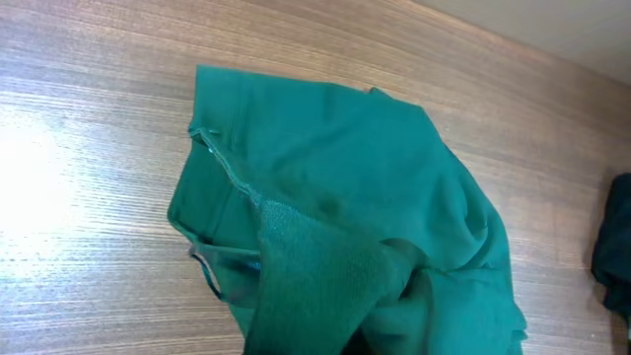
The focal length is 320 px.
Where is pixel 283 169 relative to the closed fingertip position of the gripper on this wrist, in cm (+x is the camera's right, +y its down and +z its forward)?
(-3.3, -4.3, 24.1)

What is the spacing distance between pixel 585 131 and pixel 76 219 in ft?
2.523

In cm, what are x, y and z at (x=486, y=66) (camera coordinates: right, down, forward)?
(27.7, -18.2, 51.6)

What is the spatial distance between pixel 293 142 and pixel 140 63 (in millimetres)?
174

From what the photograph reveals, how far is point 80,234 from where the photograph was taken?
0.894 ft

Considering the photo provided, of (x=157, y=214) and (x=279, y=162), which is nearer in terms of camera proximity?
(x=157, y=214)

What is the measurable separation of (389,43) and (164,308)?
0.424 metres

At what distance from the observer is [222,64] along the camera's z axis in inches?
13.94

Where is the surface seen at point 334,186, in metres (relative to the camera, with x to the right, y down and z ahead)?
(0.021, 0.010, 0.355)

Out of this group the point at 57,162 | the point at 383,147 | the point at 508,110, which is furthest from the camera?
the point at 508,110

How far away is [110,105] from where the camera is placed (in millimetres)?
304

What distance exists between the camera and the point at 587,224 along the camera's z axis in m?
0.519

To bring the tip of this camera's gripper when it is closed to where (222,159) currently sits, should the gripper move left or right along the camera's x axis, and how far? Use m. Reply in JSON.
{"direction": "left", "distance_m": 0.089}

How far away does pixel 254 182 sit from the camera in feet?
1.016

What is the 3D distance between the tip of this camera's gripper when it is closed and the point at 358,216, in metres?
0.264

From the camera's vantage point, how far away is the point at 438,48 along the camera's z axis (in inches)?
19.07

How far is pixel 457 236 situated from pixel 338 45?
28.4 cm

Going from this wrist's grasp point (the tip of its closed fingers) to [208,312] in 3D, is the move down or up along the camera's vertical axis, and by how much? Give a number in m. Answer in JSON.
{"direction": "down", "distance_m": 0.090}

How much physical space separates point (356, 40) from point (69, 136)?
0.346m

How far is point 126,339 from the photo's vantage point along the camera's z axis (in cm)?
26.7

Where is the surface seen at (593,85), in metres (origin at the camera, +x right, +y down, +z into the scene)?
(0.543, -0.182, 0.620)

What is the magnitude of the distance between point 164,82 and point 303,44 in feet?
0.562

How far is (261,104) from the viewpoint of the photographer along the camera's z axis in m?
0.342

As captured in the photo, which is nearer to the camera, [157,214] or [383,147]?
[157,214]

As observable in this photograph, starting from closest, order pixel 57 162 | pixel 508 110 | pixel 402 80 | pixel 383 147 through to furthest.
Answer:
pixel 57 162, pixel 383 147, pixel 402 80, pixel 508 110

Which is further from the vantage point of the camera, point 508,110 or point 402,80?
point 508,110

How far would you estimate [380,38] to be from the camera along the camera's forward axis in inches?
17.59
